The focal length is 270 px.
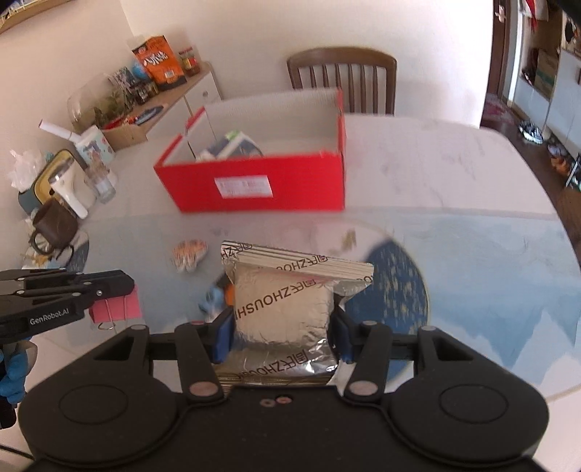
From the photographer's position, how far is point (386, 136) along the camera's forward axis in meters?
0.484

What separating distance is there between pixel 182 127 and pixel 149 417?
40.91 inches

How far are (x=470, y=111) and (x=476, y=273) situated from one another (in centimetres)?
118.7

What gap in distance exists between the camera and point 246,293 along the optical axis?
134mm

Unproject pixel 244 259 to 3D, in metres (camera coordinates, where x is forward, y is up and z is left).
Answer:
(0.144, -0.006, 0.021)

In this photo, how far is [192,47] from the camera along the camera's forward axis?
952 millimetres

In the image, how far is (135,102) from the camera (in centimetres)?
91.5

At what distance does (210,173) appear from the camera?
0.359 m

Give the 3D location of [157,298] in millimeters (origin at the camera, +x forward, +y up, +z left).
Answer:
(361, -75, 186)

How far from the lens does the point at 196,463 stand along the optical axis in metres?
0.035

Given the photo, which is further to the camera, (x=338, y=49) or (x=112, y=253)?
(x=338, y=49)

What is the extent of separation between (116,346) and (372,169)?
44.7cm

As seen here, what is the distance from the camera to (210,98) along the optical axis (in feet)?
3.480

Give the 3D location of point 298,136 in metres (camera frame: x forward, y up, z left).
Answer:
(0.518, 0.226, -0.029)

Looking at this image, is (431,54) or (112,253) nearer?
(112,253)

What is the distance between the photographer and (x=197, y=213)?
0.449 m

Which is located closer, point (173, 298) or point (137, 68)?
point (173, 298)

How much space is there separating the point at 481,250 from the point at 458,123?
36.3cm

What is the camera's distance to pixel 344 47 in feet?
2.812

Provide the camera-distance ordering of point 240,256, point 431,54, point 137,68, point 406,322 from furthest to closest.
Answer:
point 137,68
point 431,54
point 406,322
point 240,256

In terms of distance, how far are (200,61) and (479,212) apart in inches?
50.45

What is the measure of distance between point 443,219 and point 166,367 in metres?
0.431

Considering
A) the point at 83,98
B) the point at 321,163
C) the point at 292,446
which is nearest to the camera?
the point at 292,446
